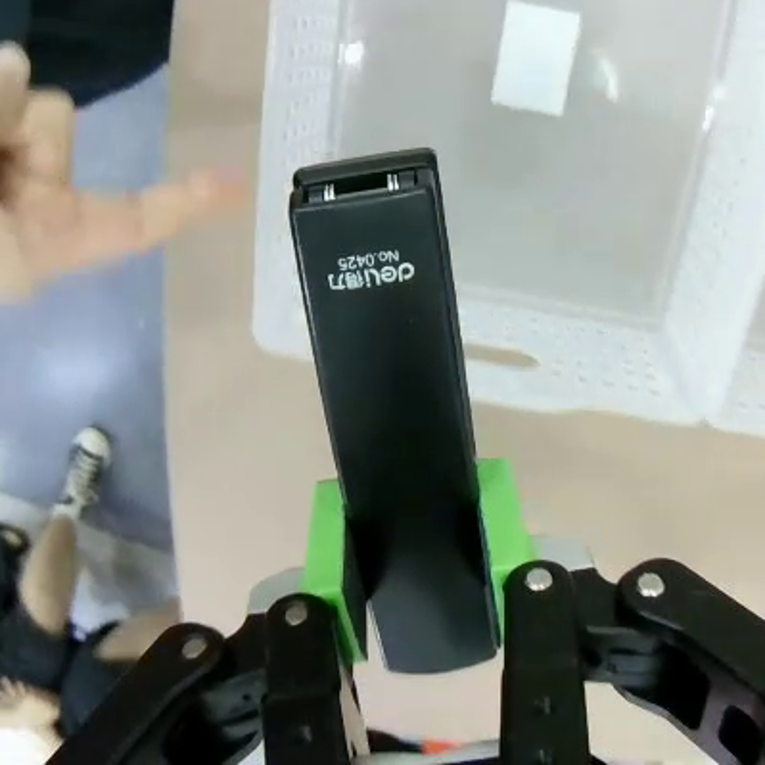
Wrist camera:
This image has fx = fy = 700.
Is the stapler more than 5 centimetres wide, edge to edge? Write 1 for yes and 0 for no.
0

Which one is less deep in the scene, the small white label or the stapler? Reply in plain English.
The stapler is in front.

